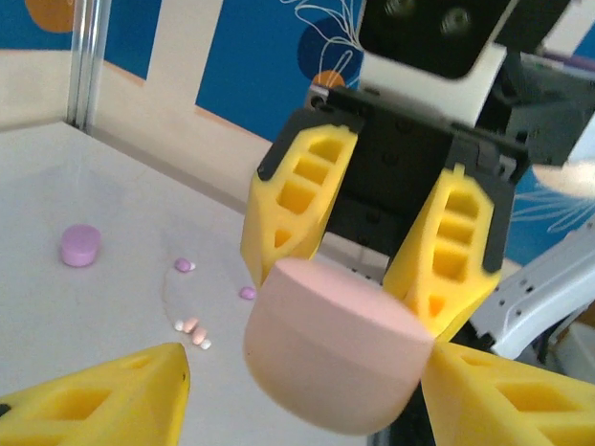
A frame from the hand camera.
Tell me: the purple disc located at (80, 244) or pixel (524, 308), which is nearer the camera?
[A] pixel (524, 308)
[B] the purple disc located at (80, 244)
[A] pixel (524, 308)
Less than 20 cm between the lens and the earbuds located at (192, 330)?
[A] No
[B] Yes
[A] No
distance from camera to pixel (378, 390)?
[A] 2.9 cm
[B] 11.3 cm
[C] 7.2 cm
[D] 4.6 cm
[C] 7.2 cm
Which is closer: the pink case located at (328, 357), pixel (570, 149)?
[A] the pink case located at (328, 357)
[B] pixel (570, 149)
[A] the pink case located at (328, 357)
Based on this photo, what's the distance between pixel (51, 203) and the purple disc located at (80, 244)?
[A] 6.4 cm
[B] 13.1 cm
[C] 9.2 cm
[B] 13.1 cm
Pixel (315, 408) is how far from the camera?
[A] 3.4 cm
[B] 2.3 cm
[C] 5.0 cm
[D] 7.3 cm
[D] 7.3 cm
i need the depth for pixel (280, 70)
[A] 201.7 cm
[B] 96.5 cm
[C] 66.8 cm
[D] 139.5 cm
[C] 66.8 cm
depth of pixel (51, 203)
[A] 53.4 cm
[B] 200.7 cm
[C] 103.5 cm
[A] 53.4 cm
